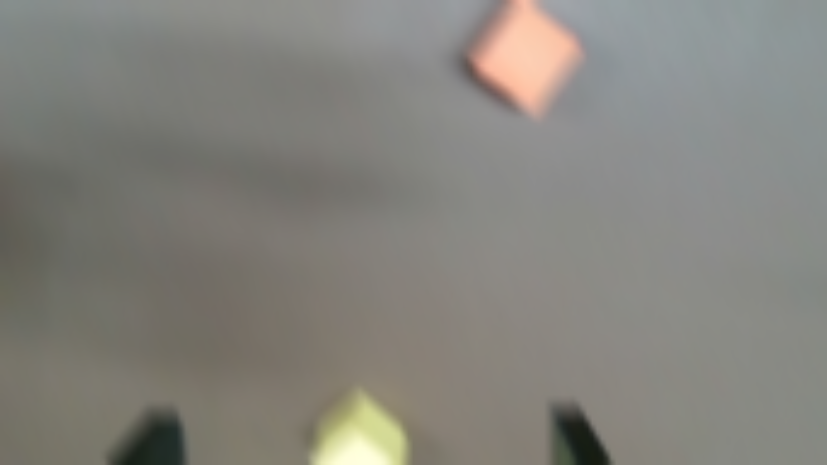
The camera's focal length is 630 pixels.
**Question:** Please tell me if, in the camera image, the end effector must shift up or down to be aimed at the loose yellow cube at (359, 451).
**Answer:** Down

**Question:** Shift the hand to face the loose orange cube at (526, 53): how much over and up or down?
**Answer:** Right by 0.103 m and up by 0.129 m

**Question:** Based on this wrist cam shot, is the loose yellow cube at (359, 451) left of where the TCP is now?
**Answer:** Yes

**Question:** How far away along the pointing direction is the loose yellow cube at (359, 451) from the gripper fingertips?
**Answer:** Approx. 0.379 m

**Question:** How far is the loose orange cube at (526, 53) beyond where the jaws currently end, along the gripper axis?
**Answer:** Approx. 0.323 m

